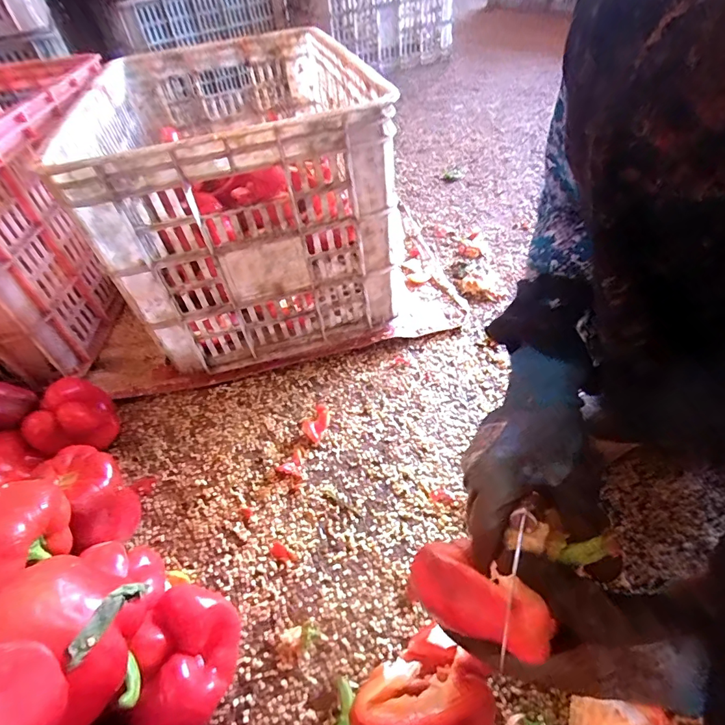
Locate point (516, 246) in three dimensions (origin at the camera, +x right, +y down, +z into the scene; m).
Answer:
(0.273, -0.206, 0.754)

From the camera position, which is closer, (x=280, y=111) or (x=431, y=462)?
(x=431, y=462)

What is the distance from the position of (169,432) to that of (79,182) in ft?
0.980

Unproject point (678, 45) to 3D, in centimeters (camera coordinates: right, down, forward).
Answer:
(10.5, -10.5, 14.1)

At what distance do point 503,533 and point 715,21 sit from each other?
0.876 ft

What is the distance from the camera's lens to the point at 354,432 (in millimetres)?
523

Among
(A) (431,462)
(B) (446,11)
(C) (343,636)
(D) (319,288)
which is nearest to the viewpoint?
(C) (343,636)

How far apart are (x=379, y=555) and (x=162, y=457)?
29.1cm

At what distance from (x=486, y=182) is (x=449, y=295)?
413 millimetres

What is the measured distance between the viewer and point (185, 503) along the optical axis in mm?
477

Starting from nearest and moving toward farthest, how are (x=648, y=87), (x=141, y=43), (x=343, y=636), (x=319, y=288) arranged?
(x=648, y=87), (x=343, y=636), (x=319, y=288), (x=141, y=43)

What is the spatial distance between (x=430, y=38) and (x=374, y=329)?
1442mm

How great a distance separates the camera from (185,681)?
12.68 inches

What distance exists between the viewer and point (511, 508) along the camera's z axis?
0.899 ft

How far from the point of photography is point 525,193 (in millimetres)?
887

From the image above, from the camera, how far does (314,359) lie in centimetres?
60.1

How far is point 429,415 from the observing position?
53.2cm

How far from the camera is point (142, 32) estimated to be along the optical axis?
128.5 centimetres

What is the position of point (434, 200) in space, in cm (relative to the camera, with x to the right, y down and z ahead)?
(15.0, -33.9, 89.0)

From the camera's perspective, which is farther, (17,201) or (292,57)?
(292,57)

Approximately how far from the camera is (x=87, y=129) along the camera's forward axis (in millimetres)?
527

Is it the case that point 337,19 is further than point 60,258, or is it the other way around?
point 337,19

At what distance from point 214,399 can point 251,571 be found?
23.8cm
